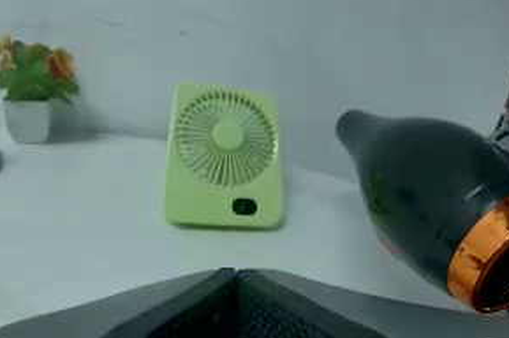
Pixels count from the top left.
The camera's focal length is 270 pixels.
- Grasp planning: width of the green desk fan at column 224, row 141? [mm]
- Roughly 121mm
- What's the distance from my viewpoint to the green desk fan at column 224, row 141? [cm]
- Roughly 28.4cm
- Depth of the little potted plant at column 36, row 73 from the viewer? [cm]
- Roughly 28.6cm
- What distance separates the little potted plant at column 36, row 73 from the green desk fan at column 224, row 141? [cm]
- Roughly 25.2cm
